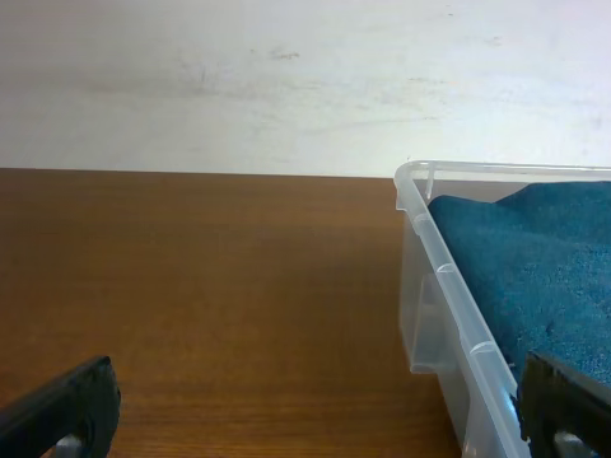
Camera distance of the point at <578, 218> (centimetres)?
24.5 centimetres from the camera.
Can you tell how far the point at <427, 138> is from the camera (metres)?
0.602 metres.
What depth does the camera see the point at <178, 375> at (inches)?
It's roughly 12.1 inches from the lens.
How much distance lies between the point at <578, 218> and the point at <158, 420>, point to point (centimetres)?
It's about 29.8 centimetres.
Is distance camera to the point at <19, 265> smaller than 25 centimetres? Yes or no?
no
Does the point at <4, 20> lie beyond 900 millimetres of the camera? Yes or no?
no
